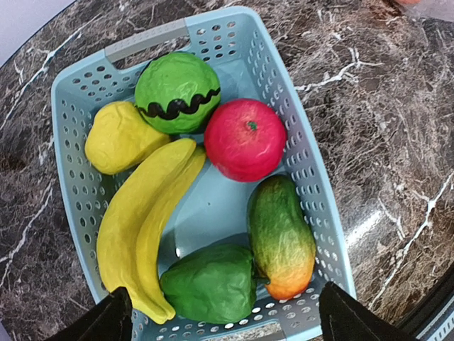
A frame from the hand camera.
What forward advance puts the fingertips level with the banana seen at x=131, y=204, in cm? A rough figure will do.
around 10 cm
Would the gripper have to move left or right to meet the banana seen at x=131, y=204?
left
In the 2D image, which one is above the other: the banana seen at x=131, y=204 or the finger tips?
the banana seen at x=131, y=204
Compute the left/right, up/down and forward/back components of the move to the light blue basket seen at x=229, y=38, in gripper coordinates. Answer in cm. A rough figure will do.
right: 1 cm, then up: 12 cm, then forward: 20 cm
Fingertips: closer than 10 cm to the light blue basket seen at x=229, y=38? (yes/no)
no
